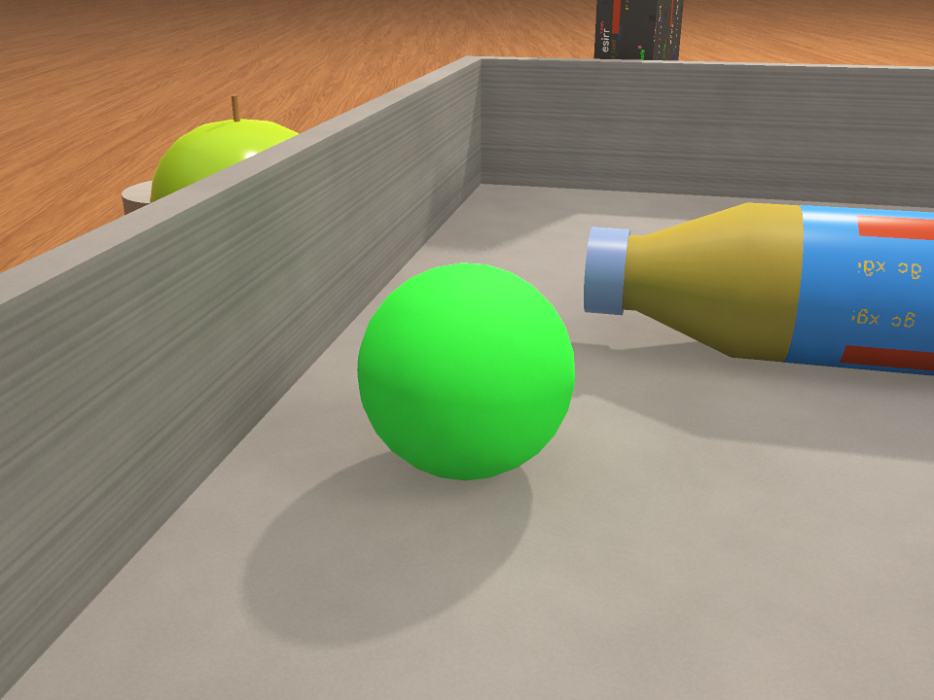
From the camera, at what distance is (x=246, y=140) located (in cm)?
34.9

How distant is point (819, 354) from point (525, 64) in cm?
28.6

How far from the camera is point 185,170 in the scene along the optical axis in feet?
1.131

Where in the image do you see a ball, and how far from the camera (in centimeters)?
(466, 371), 21.1 centimeters

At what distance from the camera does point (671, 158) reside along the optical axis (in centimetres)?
51.4

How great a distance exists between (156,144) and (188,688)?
0.571 m

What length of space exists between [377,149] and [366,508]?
0.172m

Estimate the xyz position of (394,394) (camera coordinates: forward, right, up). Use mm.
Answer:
(217, -17, -11)

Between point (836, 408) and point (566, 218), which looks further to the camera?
point (566, 218)

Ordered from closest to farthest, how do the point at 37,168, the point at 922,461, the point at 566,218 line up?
the point at 922,461 < the point at 566,218 < the point at 37,168

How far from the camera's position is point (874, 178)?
1.618ft

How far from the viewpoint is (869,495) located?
236 mm

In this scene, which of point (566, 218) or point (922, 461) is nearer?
point (922, 461)

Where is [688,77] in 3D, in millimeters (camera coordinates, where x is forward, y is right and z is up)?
(495, 120, 149)

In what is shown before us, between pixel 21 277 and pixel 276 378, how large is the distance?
0.368ft

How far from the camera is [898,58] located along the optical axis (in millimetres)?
1163

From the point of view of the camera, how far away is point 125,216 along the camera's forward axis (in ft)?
0.709

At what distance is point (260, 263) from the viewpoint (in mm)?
264
